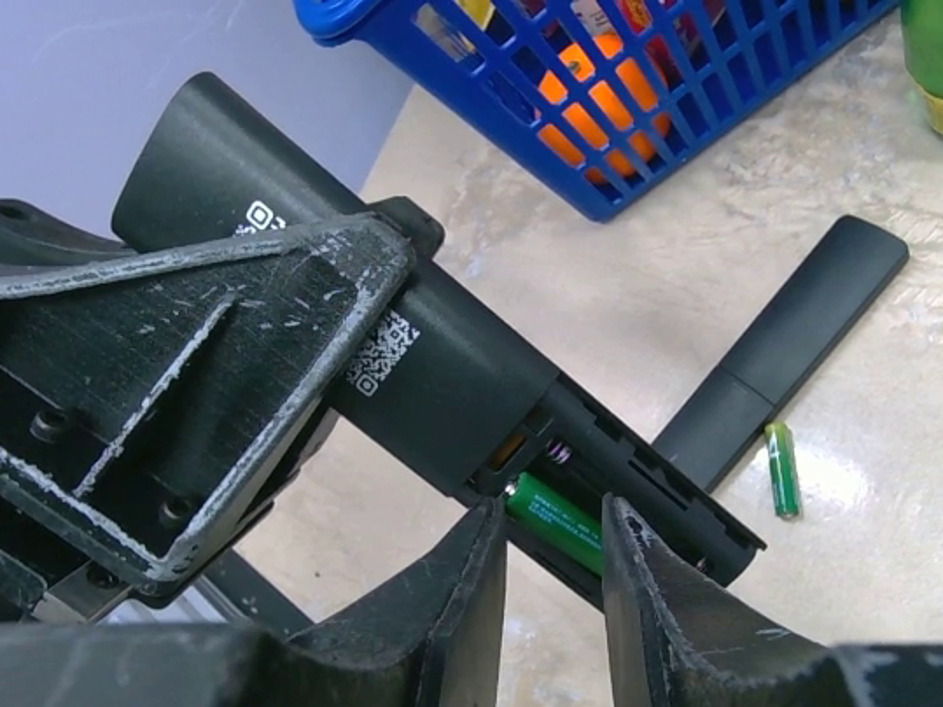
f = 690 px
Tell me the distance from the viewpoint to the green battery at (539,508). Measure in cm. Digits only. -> 14.5
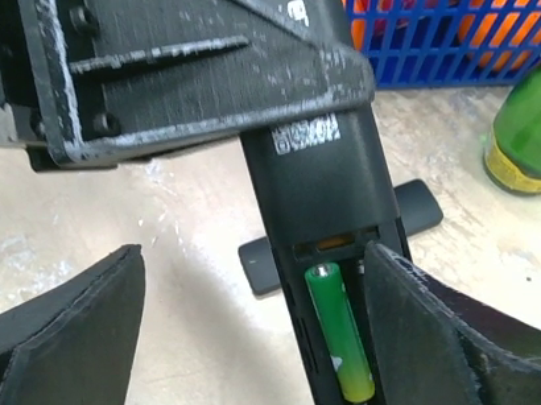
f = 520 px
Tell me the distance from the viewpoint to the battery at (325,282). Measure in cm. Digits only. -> 14.5
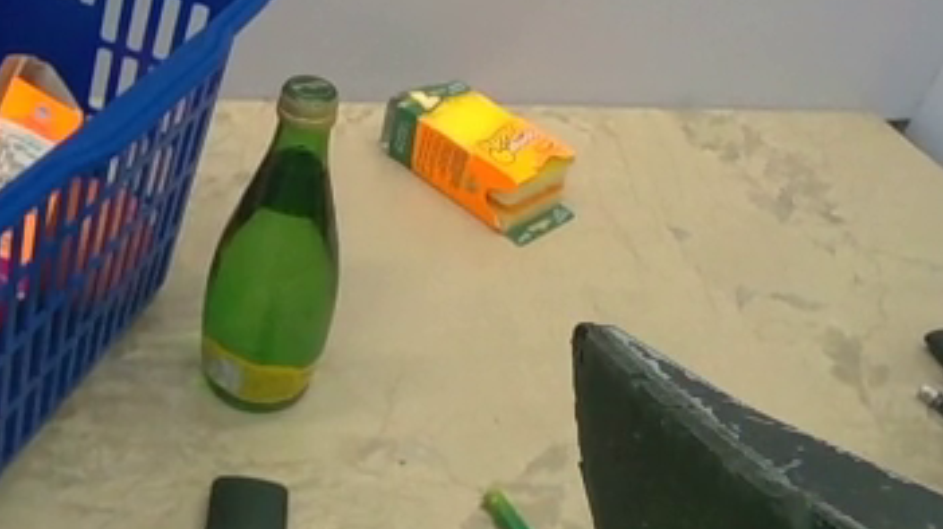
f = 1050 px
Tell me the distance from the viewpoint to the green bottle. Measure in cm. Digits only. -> 51.3
